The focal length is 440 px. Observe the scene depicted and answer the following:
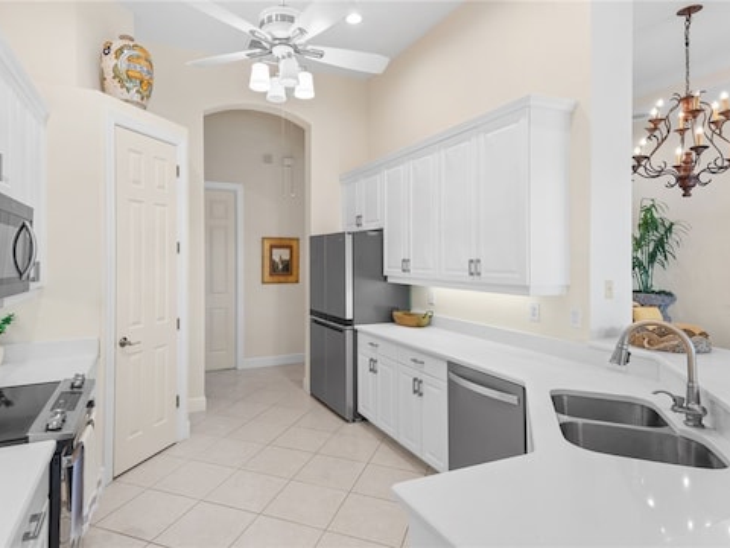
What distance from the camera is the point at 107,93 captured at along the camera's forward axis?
3068 mm

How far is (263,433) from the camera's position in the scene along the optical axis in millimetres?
3734

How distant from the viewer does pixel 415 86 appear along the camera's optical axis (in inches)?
168

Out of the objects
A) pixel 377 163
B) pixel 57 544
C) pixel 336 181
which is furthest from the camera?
pixel 336 181

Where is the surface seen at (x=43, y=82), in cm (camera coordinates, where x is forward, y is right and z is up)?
(264, -208, 123)

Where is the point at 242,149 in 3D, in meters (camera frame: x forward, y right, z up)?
(5.86, -1.70, 1.70)

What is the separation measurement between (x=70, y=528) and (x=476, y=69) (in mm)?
3832

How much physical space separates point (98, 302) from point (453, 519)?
2631mm

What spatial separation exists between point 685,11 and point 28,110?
15.5 feet

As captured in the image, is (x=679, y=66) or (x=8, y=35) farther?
(x=679, y=66)

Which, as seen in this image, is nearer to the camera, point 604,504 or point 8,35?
point 604,504

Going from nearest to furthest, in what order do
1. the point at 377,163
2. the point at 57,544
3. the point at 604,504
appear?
the point at 604,504 → the point at 57,544 → the point at 377,163

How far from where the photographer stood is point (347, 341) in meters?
3.98

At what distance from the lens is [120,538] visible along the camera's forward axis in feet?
7.31

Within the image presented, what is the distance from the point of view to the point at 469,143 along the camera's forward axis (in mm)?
3060

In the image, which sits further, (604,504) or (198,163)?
(198,163)

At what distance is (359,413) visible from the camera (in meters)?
3.99

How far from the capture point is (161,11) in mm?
3515

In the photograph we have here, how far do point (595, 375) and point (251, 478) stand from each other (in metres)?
2.23

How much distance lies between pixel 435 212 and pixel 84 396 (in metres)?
2.56

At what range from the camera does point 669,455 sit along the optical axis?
5.35 feet

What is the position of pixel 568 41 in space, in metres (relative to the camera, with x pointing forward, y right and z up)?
(2.83, 1.24, 1.44)

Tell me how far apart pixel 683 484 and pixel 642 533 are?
0.32 metres
